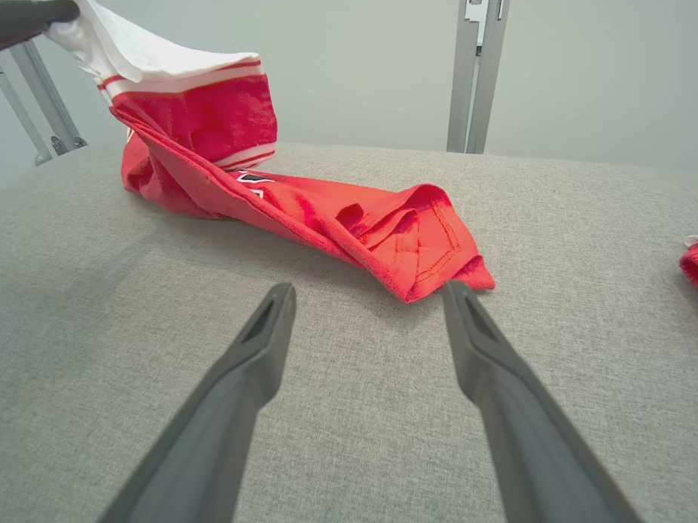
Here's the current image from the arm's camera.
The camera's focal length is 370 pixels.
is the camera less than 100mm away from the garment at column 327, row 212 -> No
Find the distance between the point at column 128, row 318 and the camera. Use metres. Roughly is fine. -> 0.27
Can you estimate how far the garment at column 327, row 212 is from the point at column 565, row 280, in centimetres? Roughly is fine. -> 18
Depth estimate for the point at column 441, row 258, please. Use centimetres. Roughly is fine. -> 26
